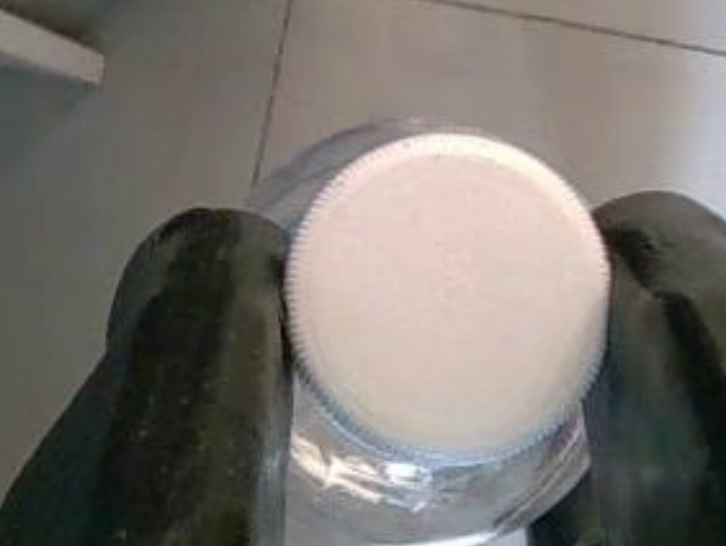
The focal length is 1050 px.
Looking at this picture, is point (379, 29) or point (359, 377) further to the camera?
point (379, 29)

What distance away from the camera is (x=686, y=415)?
71 mm

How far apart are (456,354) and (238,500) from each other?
3.0cm

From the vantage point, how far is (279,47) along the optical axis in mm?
630

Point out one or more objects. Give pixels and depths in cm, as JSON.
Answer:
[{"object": "white-capped bottle", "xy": [444, 312], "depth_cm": 8.8}]

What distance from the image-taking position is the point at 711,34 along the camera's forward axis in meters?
0.609

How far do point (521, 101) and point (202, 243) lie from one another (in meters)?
0.548

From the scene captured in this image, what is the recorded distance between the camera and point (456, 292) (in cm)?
8.8

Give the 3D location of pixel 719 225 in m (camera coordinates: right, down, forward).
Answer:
(0.033, -0.004, 0.098)

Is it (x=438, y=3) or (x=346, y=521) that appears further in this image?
(x=438, y=3)

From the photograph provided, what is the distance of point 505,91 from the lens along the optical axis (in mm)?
618

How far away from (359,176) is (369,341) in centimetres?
1.4

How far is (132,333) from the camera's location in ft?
0.258

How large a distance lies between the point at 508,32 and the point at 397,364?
556mm

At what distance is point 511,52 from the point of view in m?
0.617

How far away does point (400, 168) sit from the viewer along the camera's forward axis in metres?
0.089

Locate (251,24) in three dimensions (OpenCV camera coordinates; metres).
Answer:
(-0.069, -0.151, 0.630)

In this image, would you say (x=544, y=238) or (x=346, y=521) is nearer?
(x=544, y=238)
